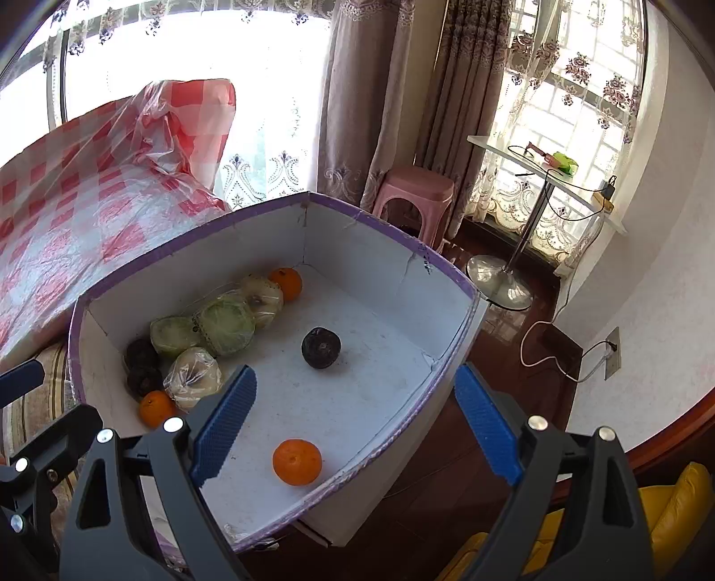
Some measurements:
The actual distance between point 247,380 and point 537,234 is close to 178 cm.
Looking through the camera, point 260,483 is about 19 cm away.
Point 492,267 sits 146 cm from the camera.
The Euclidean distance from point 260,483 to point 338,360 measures 16 cm.
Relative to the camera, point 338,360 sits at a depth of 30 cm.
